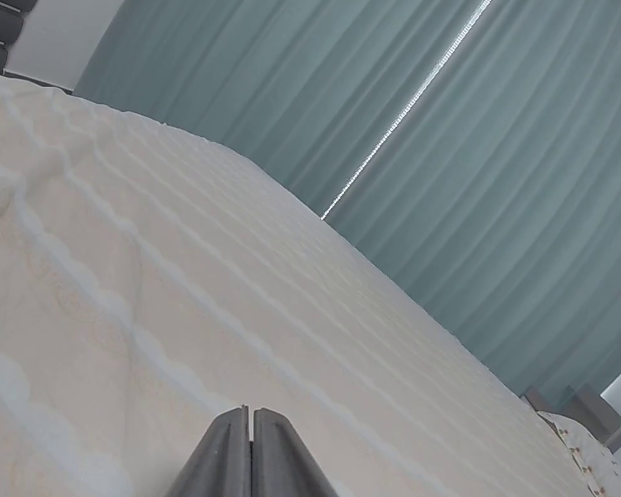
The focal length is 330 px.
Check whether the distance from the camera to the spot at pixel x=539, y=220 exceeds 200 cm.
no
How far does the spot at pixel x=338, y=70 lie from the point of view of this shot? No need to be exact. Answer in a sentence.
Looking through the camera, the spot at pixel x=338, y=70 is about 135 cm away.
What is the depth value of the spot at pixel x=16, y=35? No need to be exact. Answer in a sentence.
The z-distance from the camera to the spot at pixel x=16, y=35 is 103 cm.
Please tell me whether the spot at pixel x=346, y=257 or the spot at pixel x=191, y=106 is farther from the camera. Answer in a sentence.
Checking the spot at pixel x=346, y=257 against the spot at pixel x=191, y=106, the farther from the camera turns out to be the spot at pixel x=191, y=106.
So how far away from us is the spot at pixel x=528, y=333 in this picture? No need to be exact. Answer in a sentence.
Seen from the camera, the spot at pixel x=528, y=333 lies at a depth of 140 cm.
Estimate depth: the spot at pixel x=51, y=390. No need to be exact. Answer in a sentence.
Measured from the camera, the spot at pixel x=51, y=390 is 10 cm away.
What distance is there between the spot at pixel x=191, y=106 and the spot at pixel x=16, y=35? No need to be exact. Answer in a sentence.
Between the spot at pixel x=191, y=106 and the spot at pixel x=16, y=35, the distance is 100 cm.
